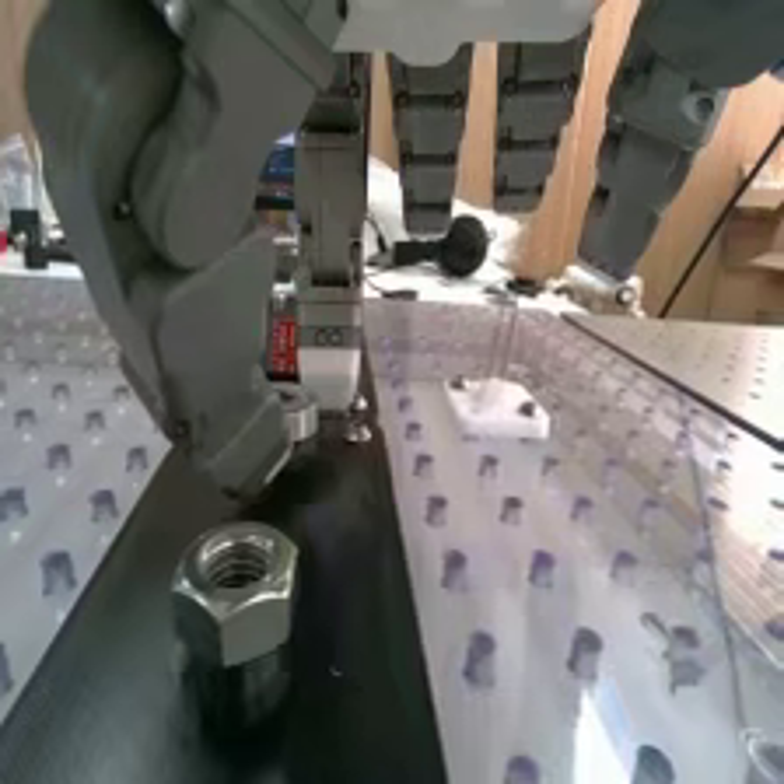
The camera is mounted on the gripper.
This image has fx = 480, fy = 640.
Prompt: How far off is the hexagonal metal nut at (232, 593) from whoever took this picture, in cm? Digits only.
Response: 7.2

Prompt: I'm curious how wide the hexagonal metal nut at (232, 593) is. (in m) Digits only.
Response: 0.018

